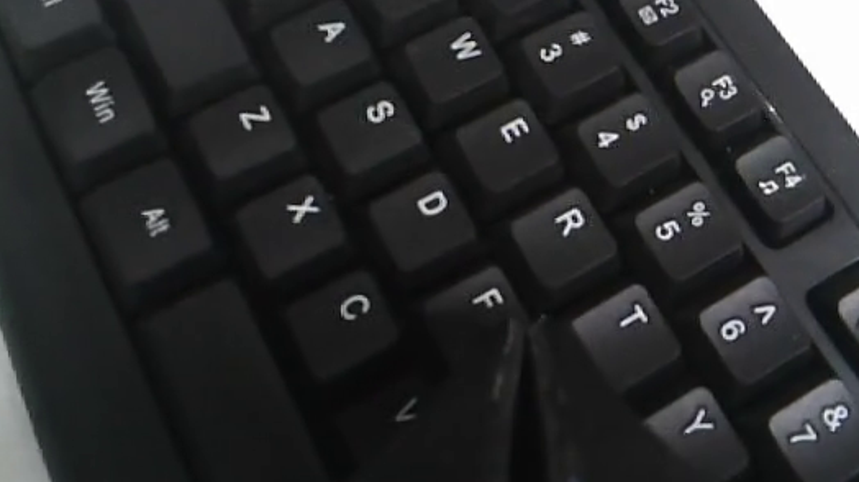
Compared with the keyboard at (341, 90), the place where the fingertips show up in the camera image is lower.
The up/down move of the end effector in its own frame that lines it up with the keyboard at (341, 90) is 1.6 in up.
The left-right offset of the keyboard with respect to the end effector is 1.2 in to the left.
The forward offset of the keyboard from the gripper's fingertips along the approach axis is 1.5 in.
